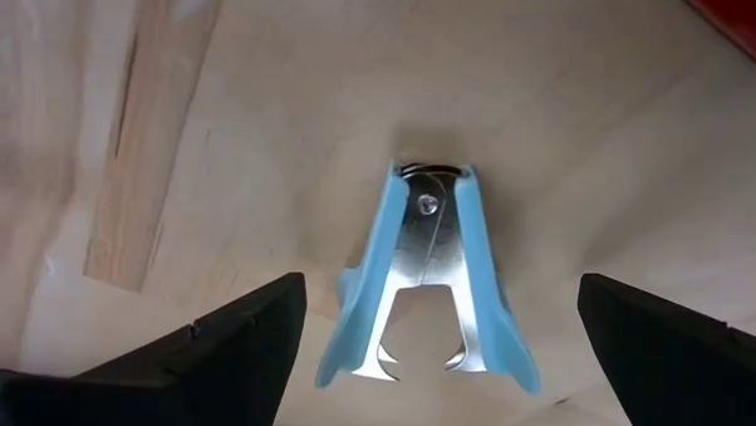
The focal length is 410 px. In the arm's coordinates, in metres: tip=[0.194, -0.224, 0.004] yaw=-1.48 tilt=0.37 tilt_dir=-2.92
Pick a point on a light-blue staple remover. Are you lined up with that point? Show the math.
Light-blue staple remover: pixel (428, 249)
Spot straight below the gripper: (442, 294)
Gap right in the image ≈ -0.006 m
Gap up in the image ≈ 0.027 m
Image right, in the arm's axes = (cos(yaw), sin(yaw)) = (cos(-1.48), sin(-1.48)) = (0.091, -0.996)
Image up, in the arm's axes = (-sin(yaw), cos(yaw)) = (0.996, 0.091)
Move = gap right × image right + gap up × image up = -0.006 × (0.091, -0.996) + 0.027 × (0.996, 0.091) = (0.026, 0.008) m
Target = tip + move = (0.194, -0.224) + (0.026, 0.008) = (0.220, -0.216) m
Distance to move = √(0.026² + 0.008²) = 0.027 m
Lined up (within 0.02 m)? 0.027 ≥ 0.02, so no
